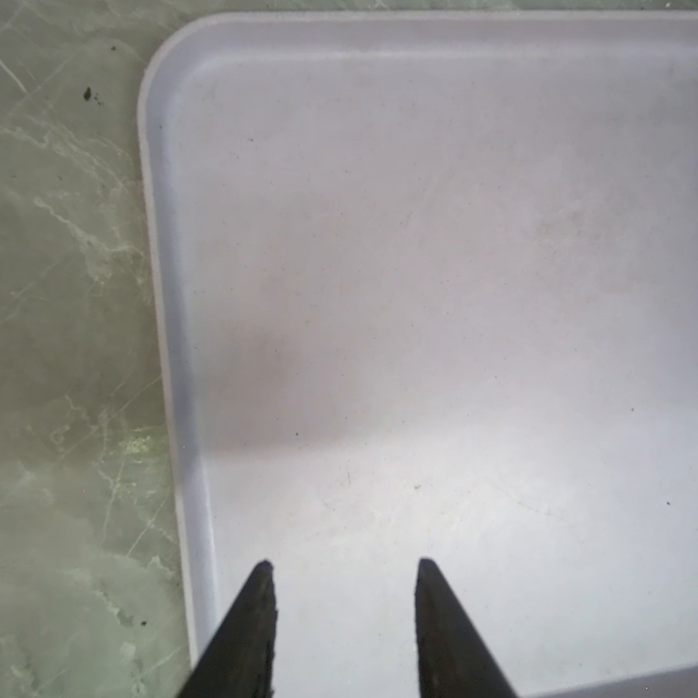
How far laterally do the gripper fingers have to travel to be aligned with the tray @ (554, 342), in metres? 0.089 m to the right to line up with the tray @ (554, 342).
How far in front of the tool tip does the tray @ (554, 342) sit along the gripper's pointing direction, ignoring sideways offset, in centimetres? 9.8 cm along the approach axis.
